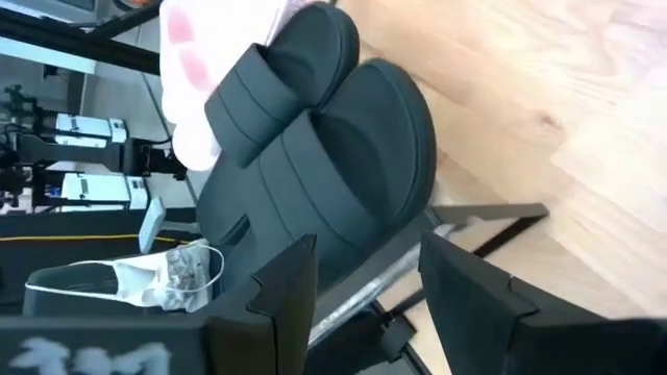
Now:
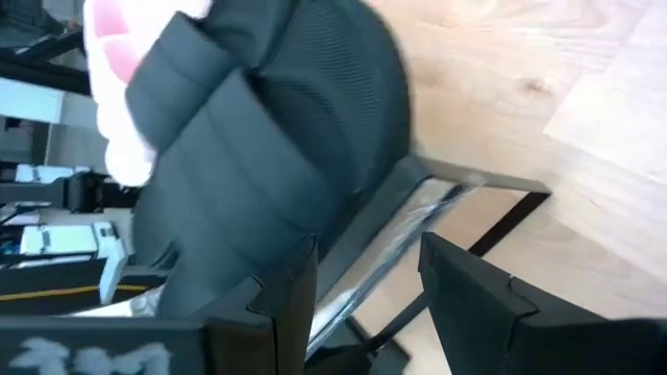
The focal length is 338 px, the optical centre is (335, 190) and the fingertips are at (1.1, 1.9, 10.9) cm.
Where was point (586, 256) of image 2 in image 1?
[571, 269]
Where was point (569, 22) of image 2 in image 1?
[585, 67]
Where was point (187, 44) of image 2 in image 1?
[263, 81]
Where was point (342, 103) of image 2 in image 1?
[381, 147]
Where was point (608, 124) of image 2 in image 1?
[605, 163]
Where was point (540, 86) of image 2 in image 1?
[553, 121]
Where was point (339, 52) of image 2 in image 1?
[384, 110]
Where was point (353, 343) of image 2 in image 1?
[373, 313]
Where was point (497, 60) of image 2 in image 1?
[519, 91]
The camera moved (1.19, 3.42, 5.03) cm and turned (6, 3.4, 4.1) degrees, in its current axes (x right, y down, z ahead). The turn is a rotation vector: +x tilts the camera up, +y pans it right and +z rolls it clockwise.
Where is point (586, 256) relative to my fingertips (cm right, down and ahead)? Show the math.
Same point in image 1: (571, 269)
Lens distortion: small
Corrected for the turn = (571, 269) rotated by (-6, -3.4, -4.1) degrees = (554, 287)
Parallax in x = 554 - 586 = -32 px
Pixels from centre = 554 - 335 = 219 px
Depth = (focal length × move right - pixels from centre × move ahead) / parallax = (338 × 1.19 - 219 × 5.03) / (-32) = (402.22 - 1101.57) / (-32) = -699.35 / (-32) = 21.9 cm
Right of the camera ≈ 16.5 cm
Down from the camera ≈ 4.3 cm
Offset = (right, down, depth) - fingertips = (16.5, 4.3, 21.9) - (1.1, 1.9, 10.9) = (15.4, 2.4, 11.0) cm
Between the fingers? no
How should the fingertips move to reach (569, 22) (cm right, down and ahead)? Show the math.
Same point in image 1: (585, 67)
Lens distortion: small
Corrected for the turn = (585, 67) rotated by (-6, -3.4, -4.1) degrees = (540, 94)
Parallax in y = 94 - 22 = 72 px
Pixels from centre = 94 - 190 = -96 px
Depth = (focal length × move down - pixels from centre × move ahead) / parallax = (338 × 3.42 - (-96) × 5.03) / 72 = (1155.96 - (-482.88)) / 72 = 1638.84 / 72 = 22.8 cm
Right of the camera ≈ 16.0 cm
Down from the camera ≈ -11.5 cm
Offset = (right, down, depth) - fingertips = (16.0, -11.5, 22.8) - (1.1, 1.9, 10.9) = (14.9, -13.4, 11.9) cm
Between the fingers? no
